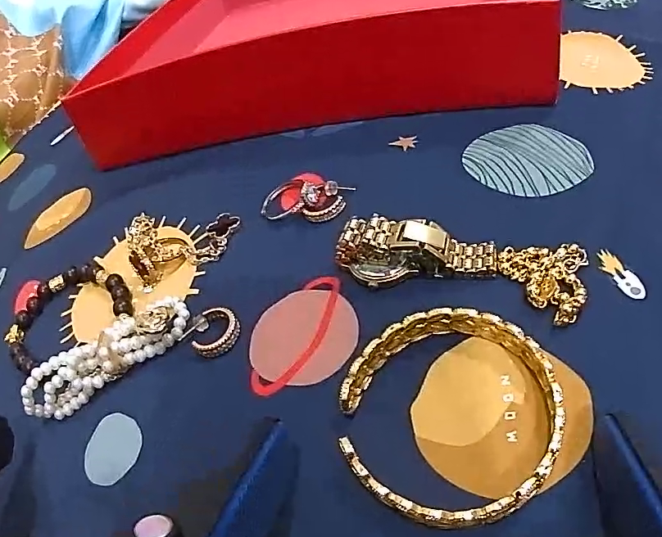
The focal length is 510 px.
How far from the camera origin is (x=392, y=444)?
0.122m

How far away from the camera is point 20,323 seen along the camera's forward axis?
0.640 ft

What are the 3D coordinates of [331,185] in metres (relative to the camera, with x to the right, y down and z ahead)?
(0.000, -0.032, 0.193)

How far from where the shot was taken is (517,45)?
17.9 cm

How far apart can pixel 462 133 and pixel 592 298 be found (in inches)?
3.71

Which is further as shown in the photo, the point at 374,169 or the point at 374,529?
the point at 374,169

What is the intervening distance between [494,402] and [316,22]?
30.0 centimetres

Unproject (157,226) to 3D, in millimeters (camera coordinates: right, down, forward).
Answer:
(-76, -19, 212)

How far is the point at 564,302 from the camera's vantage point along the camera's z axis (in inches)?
5.16

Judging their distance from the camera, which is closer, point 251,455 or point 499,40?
point 251,455

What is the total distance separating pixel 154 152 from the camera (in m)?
0.248

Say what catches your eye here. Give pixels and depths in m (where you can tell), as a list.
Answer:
- box (319, 49): 0.195 m
- bangle (454, 417)

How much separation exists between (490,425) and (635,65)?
0.683ft

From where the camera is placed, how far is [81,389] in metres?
0.157

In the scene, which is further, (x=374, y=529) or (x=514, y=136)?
(x=514, y=136)

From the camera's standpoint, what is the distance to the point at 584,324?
128 mm

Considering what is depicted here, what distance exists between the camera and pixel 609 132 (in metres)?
0.180

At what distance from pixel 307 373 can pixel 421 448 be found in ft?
0.132
